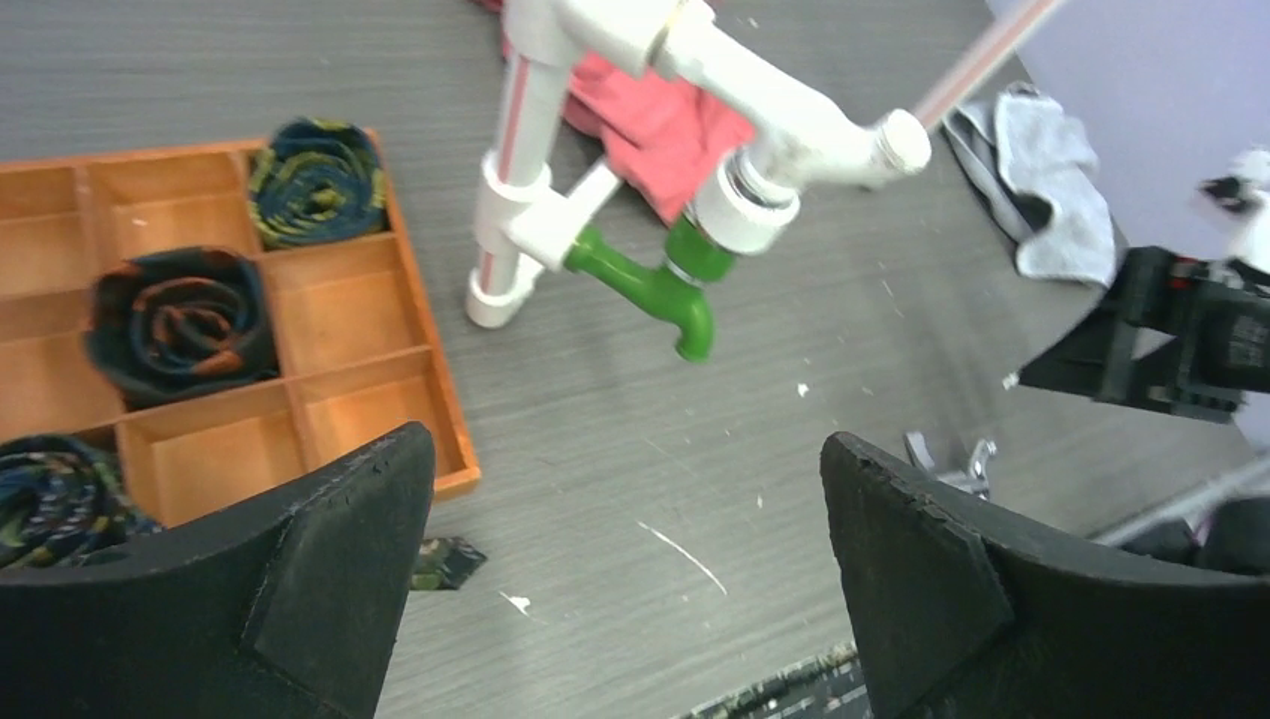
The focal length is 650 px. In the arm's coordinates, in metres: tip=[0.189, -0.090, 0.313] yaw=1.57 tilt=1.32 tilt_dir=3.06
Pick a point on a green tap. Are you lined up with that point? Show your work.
Green tap: at (664, 291)
Going straight down, the gripper lands at: (493, 582)
Error right in the image ~ 0.062 m
Error up in the image ~ 0.132 m
Image right, in the arm's axes = (cos(yaw), sin(yaw)) = (cos(1.57), sin(1.57)) = (0.001, 1.000)
Image up, in the arm's axes = (-sin(yaw), cos(yaw)) = (-1.000, 0.001)
Move = error right * image right + error up * image up = 0.062 * (0.001, 1.000) + 0.132 * (-1.000, 0.001) = (-0.132, 0.062) m
New position = tip + move = (0.189, -0.090) + (-0.132, 0.062) = (0.057, -0.028) m
Distance to move = sqrt((-0.132)**2 + 0.062**2) = 0.146 m
Lined up (within 0.02 m)? 0.146 >= 0.02, so no
